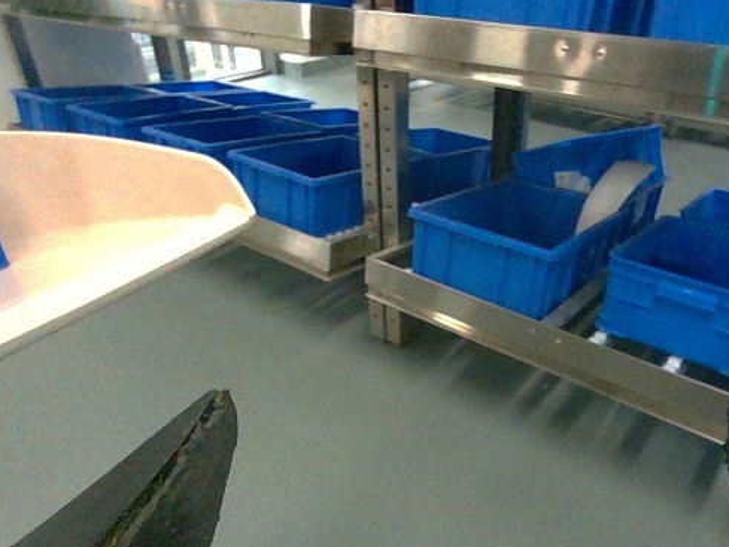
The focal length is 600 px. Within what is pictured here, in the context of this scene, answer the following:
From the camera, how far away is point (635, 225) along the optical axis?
154.0 centimetres

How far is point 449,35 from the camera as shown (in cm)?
102.4

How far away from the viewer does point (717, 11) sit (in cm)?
78.2

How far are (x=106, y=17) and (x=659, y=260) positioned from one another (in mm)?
1613

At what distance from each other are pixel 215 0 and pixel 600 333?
3.662 feet

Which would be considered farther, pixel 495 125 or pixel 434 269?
pixel 495 125

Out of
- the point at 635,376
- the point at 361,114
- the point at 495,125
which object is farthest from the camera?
the point at 495,125

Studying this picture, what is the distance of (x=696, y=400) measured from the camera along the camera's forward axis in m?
0.99

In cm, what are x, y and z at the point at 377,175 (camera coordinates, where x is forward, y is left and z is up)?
(143.1, -3.4, 23.5)

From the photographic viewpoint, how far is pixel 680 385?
1.00 metres

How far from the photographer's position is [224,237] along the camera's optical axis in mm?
283

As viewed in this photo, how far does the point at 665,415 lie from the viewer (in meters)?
1.03

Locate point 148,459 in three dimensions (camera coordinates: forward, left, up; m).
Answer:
(0.084, 0.029, -0.026)

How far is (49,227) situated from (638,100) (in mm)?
816

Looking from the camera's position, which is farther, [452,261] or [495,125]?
[495,125]

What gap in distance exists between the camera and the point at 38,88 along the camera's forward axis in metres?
2.54

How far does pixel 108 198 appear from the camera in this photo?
0.32 meters

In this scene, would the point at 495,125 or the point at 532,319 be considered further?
the point at 495,125

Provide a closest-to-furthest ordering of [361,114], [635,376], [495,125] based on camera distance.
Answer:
[635,376] < [361,114] < [495,125]

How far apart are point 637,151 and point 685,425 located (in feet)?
2.77

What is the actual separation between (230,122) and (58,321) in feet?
6.49

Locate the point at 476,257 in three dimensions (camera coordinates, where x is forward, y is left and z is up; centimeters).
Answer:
(120.1, -22.8, 3.4)

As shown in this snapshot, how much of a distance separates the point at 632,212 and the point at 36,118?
2144mm
